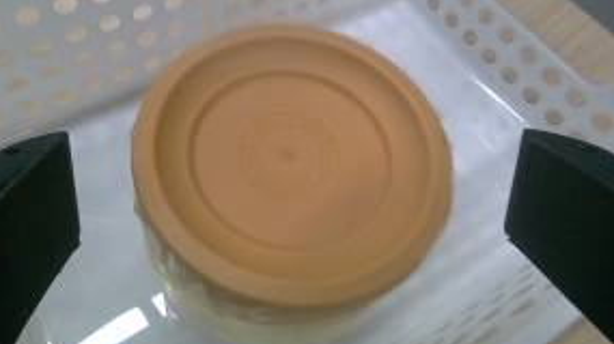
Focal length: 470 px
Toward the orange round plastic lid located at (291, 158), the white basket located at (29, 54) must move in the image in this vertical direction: down.
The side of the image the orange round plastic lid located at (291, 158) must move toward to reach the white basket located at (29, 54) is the left.
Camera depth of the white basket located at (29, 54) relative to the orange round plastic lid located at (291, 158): farther.
